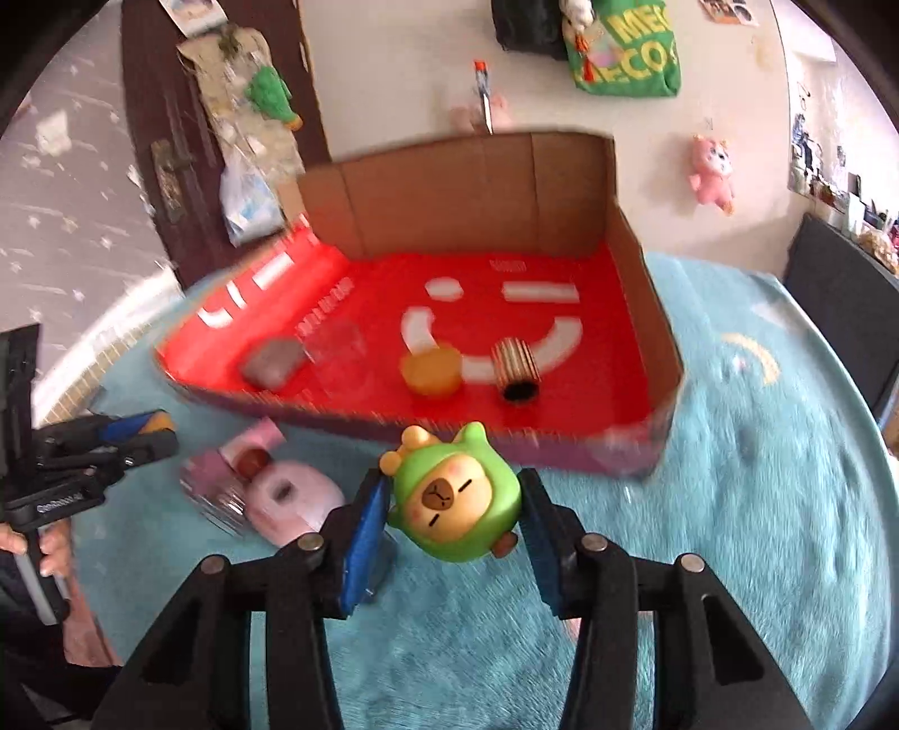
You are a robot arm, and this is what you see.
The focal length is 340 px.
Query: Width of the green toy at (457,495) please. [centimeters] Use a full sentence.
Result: The estimated width of the green toy at (457,495) is 4 centimeters.
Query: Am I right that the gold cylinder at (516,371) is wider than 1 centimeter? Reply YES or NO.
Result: YES.
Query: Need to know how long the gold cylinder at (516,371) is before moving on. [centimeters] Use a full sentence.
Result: Judging from the image, the gold cylinder at (516,371) is about 4 centimeters long.
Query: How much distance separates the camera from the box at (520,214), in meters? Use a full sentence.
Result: The camera sees the box at (520,214) at a depth of 0.31 meters.
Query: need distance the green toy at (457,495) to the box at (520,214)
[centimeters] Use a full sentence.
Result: The real-world distance between the green toy at (457,495) and the box at (520,214) is approximately 30 centimeters.
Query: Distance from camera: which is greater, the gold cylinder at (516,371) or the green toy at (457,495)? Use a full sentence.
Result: Between the gold cylinder at (516,371) and the green toy at (457,495), the more distant from the lens is the gold cylinder.
